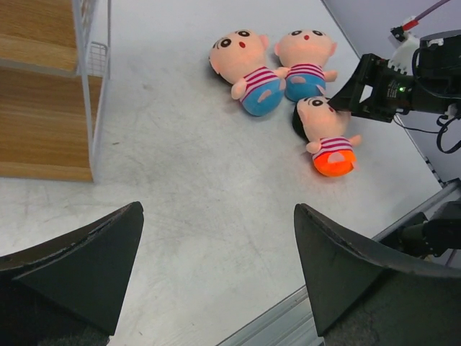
Relative to my fingers, the wooden board at (44, 140) is on my left.
Taken left-right from the claw, the peach-skinned stuffed toy at (238, 55) is located 15 mm to the right.
In the gripper's forward direction, the gap from the tips to the peach-skinned stuffed toy at (238, 55) measures 412 mm.
Moving straight along its axis, the tool tip reaches the level of the wooden board at (44, 140) after 212 mm.
